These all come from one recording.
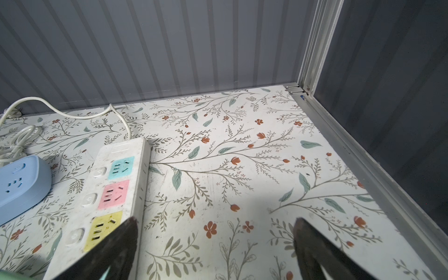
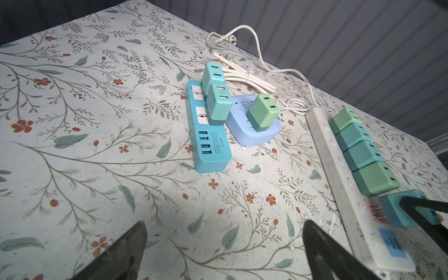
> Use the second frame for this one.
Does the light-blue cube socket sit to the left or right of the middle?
right
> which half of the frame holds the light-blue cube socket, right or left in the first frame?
left
